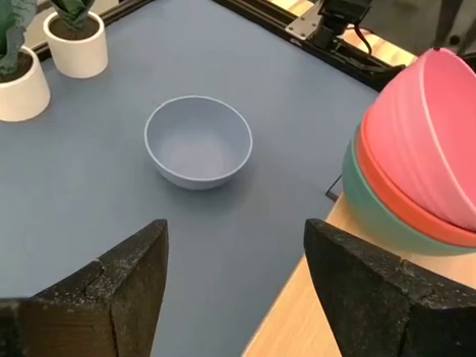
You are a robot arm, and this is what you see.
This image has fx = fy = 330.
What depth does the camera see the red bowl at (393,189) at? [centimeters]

The red bowl at (393,189) sits about 26.0 centimeters away.

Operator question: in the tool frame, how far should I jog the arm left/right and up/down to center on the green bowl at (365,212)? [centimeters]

To line the gripper up with the green bowl at (365,212) in its own frame, it should move 13.6 centimeters right and 7.8 centimeters down.

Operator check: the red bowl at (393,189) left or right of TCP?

Right, no doubt.

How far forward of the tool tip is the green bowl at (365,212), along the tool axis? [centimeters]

Approximately 17.9 centimeters.

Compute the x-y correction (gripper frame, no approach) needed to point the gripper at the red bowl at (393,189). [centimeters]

Aligning the claw with the red bowl at (393,189) in the gripper's frame takes 13.7 centimeters right and 4.2 centimeters down.

